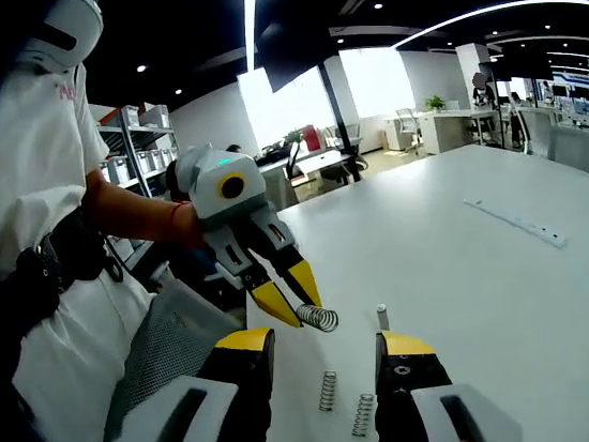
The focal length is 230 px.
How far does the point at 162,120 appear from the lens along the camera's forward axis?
241.8 cm

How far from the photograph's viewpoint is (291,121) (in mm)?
4093

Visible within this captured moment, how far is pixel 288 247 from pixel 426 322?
0.698 ft

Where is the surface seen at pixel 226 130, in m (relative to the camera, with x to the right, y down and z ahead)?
(-1.352, -1.758, 4.039)

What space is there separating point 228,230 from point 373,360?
9.00 inches

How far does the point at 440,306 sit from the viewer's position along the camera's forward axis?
25.5cm

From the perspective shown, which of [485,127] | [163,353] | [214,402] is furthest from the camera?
[485,127]

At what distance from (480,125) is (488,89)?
2.452 ft

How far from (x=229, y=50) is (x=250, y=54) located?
1.343 ft

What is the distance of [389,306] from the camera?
0.297 m

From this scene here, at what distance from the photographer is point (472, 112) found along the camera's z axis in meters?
2.541

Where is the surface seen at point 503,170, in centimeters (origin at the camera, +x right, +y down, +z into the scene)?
(71.4, -18.1, 52.0)

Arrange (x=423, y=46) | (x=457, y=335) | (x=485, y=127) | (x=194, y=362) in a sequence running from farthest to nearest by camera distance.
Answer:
1. (x=423, y=46)
2. (x=485, y=127)
3. (x=194, y=362)
4. (x=457, y=335)

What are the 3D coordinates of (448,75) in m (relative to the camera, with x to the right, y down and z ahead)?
(3.674, -3.679, 3.789)

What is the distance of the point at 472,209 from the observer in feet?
1.378

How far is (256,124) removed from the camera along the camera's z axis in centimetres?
405.9

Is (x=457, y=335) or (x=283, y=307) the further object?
(x=457, y=335)

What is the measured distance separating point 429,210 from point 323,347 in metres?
0.418

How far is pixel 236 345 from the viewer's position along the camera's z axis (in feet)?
0.284

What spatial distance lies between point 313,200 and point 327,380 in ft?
2.193

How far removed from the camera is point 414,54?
12.056 feet

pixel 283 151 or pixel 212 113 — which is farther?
pixel 212 113

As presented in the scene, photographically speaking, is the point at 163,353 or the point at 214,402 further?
the point at 163,353
